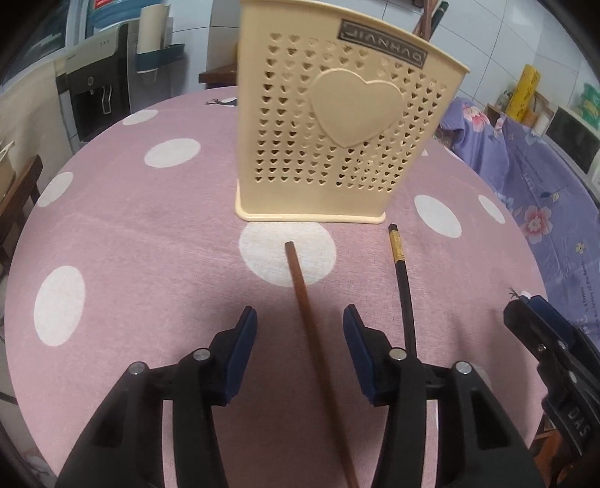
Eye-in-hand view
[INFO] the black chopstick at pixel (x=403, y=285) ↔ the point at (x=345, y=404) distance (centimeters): 9.5
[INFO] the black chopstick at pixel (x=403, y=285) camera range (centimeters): 15.8
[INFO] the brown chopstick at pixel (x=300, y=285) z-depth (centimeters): 14.4
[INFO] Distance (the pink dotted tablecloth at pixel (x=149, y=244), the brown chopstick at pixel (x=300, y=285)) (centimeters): 11.5
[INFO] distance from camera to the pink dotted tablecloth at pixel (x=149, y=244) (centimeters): 14.5
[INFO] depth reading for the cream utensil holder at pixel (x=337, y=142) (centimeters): 12.9
